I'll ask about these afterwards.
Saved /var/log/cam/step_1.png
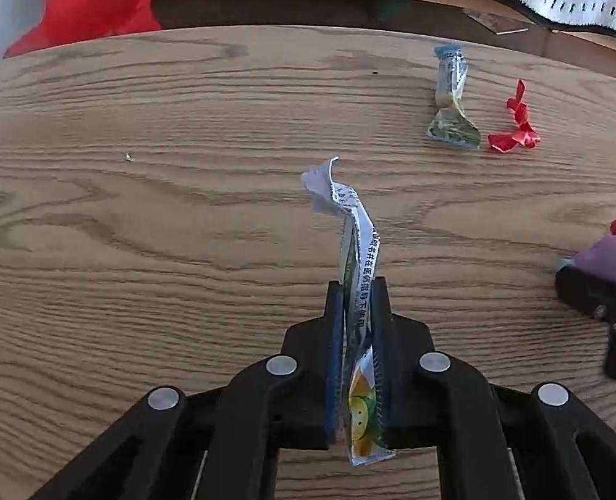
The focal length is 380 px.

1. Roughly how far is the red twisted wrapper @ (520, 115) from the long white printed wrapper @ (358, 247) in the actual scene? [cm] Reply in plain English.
The distance from the red twisted wrapper @ (520, 115) to the long white printed wrapper @ (358, 247) is 18.9 cm.
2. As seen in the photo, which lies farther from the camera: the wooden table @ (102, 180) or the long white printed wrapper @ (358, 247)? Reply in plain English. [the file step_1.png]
Ranking the wooden table @ (102, 180) and the long white printed wrapper @ (358, 247) by depth, the farther comes out as the wooden table.
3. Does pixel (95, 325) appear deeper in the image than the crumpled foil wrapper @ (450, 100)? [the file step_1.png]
nope
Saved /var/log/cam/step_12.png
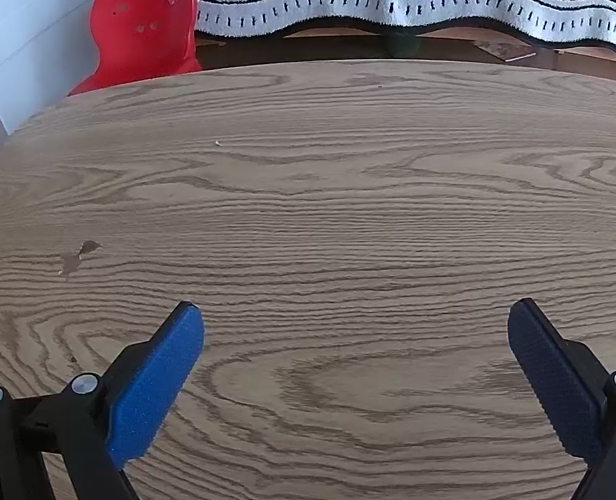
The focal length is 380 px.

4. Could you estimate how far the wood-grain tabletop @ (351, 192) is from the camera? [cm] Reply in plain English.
Relative to the camera, the wood-grain tabletop @ (351, 192) sits at a depth of 28.1 cm.
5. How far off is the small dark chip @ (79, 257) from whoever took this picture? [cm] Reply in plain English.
Looking through the camera, the small dark chip @ (79, 257) is about 26.9 cm away.
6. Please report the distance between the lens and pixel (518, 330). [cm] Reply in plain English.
The depth of pixel (518, 330) is 9.5 cm.
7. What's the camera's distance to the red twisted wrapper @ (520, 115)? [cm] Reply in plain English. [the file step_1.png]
Along the camera's viewing axis, the red twisted wrapper @ (520, 115) is 22.1 cm out.
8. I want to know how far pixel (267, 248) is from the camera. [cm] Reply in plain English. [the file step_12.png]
The z-distance from the camera to pixel (267, 248) is 25.8 cm.
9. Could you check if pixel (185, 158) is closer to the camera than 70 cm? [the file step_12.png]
yep
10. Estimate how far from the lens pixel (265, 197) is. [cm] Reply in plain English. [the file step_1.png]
Pixel (265, 197) lies at roughly 19.6 cm from the camera.
